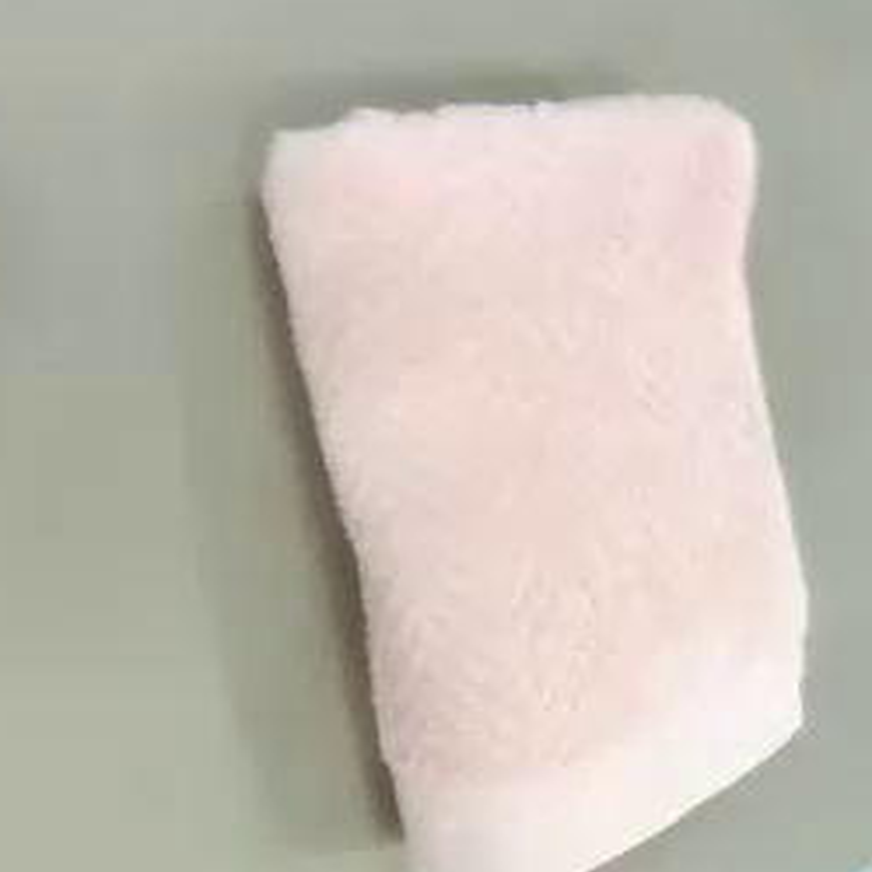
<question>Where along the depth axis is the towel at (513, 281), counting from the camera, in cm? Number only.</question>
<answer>39.0</answer>
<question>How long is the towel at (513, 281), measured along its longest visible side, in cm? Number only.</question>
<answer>25.1</answer>
